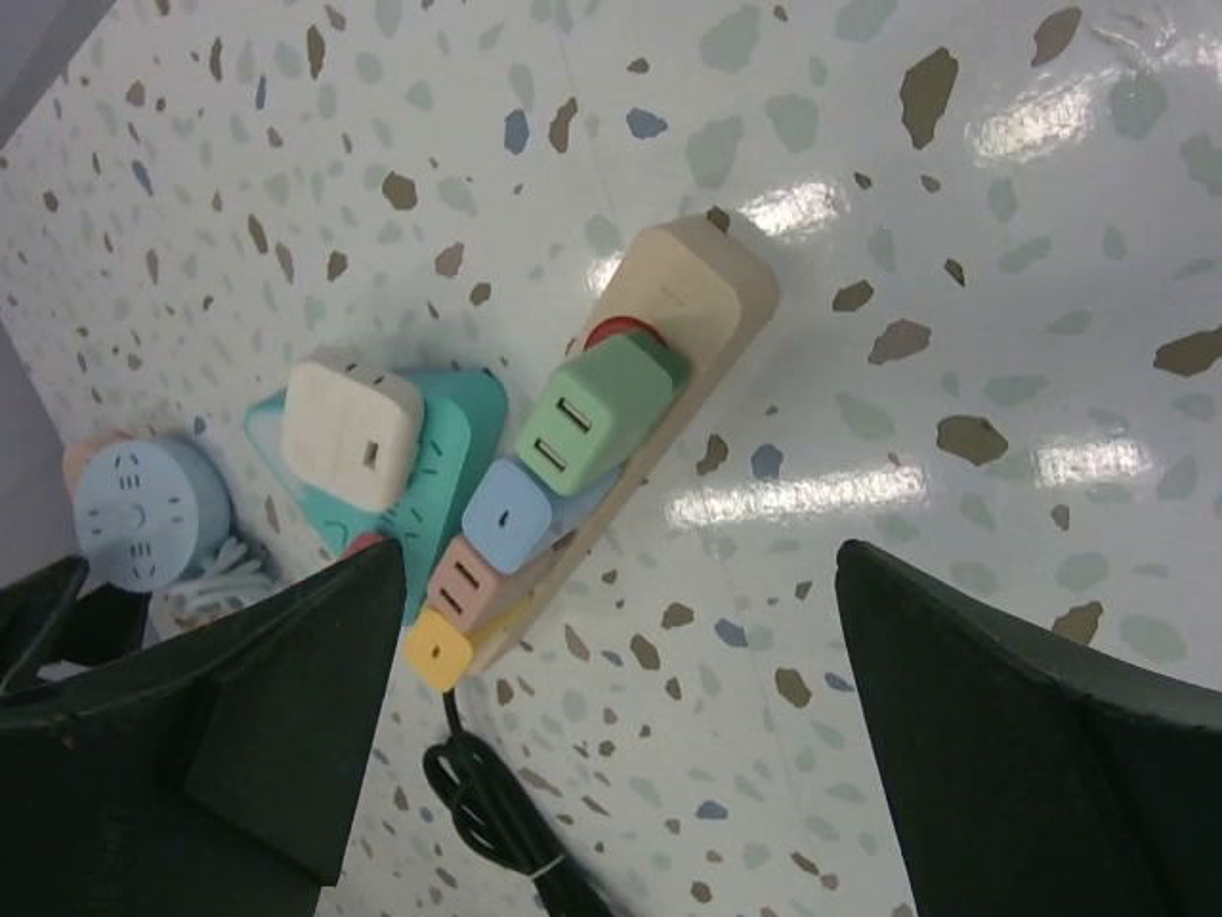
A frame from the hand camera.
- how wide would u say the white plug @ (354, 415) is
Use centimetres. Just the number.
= 5.8
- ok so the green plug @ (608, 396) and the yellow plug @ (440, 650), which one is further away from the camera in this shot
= yellow plug
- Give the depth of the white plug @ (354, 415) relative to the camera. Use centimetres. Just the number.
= 30.7
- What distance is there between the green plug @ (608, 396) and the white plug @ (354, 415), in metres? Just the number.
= 0.141
